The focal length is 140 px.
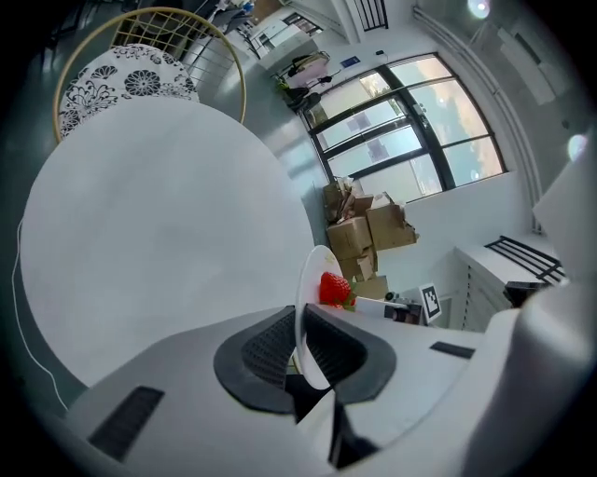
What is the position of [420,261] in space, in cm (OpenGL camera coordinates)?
(263.2, -52.3, -252.5)

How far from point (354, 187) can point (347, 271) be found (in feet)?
5.27

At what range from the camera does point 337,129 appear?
293.4 centimetres

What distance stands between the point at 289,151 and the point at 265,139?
52.1 centimetres

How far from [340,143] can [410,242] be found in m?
2.72

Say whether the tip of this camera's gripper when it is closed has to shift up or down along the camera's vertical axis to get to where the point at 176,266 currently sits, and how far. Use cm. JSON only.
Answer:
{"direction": "up", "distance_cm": 2.2}

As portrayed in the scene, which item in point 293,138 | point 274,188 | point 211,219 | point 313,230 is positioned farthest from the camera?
point 293,138

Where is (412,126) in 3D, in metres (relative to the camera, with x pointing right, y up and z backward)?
(2.505, 2.486, -2.132)

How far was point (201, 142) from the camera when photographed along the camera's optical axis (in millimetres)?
173

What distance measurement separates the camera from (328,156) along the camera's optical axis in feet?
10.41

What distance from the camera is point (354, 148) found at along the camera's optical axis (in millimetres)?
2875

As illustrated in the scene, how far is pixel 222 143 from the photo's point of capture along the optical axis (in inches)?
8.23

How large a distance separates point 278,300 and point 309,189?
86.81 inches

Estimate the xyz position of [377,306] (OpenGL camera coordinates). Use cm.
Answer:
(11.6, -10.4, -18.3)

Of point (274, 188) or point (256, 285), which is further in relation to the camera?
point (274, 188)

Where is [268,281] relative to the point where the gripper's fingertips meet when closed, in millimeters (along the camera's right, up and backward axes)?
(-60, -19, -111)

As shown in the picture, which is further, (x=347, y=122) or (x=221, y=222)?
(x=347, y=122)

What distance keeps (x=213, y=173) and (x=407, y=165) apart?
3673mm

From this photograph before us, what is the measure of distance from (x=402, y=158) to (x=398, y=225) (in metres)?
1.65

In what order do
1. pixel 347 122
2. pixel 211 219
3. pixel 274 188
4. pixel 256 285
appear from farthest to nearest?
pixel 347 122
pixel 274 188
pixel 256 285
pixel 211 219

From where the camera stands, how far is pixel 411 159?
2.37m

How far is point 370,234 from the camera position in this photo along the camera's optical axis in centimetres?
244.2

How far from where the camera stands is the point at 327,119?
2895 mm

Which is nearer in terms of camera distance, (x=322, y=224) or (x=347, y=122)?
(x=322, y=224)

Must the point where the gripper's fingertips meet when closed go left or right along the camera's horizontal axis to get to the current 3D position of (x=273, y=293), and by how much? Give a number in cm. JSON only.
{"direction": "left", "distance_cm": 5.2}

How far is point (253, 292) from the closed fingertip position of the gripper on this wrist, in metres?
0.12

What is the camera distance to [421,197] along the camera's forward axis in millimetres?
2426
